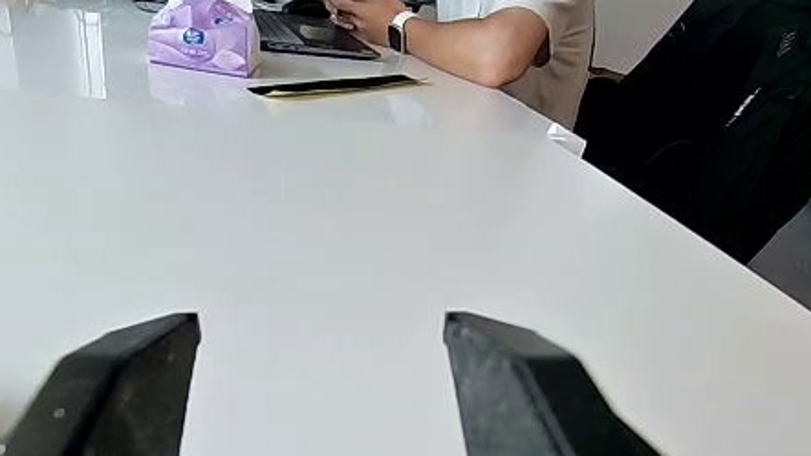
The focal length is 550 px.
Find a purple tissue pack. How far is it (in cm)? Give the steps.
Pixel: (204, 32)
Edge pixels: (149, 26), (257, 39)
Apparent size = sqrt((257 - 149)^2 + (39 - 26)^2) = 109 px
Physical size: about 12.1 cm
Distance from the camera = focal length * physical size / apparent size = 550 * 12.1 / 109 = 61.1 cm
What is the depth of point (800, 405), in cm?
25.5
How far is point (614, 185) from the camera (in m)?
0.485
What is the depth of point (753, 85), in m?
0.936
